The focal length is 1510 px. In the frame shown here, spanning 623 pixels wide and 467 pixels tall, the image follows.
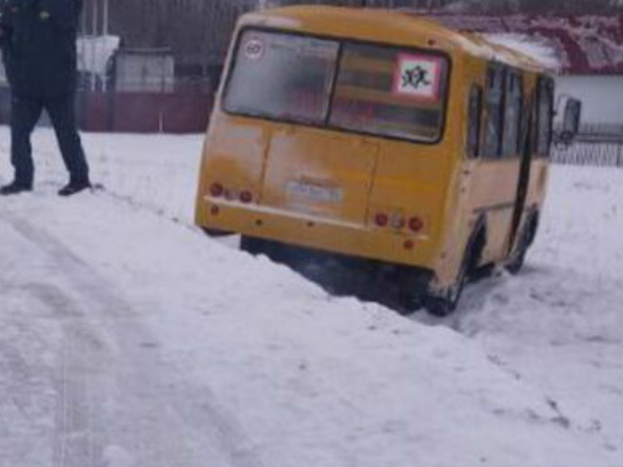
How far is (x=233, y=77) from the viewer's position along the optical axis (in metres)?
15.4

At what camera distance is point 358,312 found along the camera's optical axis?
8.39 m

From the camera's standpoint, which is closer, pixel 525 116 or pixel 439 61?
pixel 439 61

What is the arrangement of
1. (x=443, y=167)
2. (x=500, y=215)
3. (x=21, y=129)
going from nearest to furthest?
1. (x=21, y=129)
2. (x=443, y=167)
3. (x=500, y=215)

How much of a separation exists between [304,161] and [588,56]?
56.4 meters

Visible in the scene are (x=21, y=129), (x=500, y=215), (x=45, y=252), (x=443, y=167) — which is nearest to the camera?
(x=45, y=252)

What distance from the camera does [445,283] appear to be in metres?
15.1

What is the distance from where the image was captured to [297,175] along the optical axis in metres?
14.9

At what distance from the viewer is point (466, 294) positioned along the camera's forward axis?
18730mm

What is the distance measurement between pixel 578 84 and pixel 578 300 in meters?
52.4

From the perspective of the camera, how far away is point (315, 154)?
49.0ft

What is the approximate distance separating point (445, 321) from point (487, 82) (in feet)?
8.47

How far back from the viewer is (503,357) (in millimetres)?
14896

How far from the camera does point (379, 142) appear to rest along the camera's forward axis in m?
14.8

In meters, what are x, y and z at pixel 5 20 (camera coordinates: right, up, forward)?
(-2.62, 1.84, 12.76)

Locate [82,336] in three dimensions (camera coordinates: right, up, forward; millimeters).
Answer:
(-1137, -514, 7470)

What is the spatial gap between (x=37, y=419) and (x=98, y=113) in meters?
48.9

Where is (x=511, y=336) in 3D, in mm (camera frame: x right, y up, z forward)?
(2121, -1103, 16704)

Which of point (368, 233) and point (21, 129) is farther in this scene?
point (368, 233)

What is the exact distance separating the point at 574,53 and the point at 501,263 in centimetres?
5100

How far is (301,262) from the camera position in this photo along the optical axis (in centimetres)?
1532

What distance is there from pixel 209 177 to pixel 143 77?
6473 cm

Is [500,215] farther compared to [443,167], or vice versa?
[500,215]
